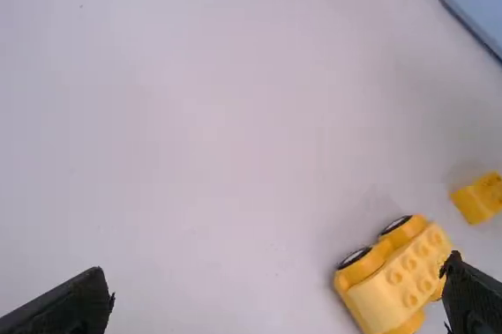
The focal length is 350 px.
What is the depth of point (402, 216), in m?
0.291
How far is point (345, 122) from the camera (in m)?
0.317
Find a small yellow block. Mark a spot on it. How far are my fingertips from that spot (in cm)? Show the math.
Where the fingertips would meet: at (276, 283), depth ≈ 9.5 cm
Small yellow block: at (483, 198), depth ≈ 29.8 cm
Forward = object depth - fingertip depth = 29.8 - 9.5 = 20.3 cm
Right of the fingertips ≈ 18.2 cm
Down from the fingertips ≈ 0.1 cm
Distance = sqrt(forward^2 + right^2 + down^2) = sqrt(20.3^2 + 18.2^2 + 0.1^2) = 27.3 cm
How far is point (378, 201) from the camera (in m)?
0.290
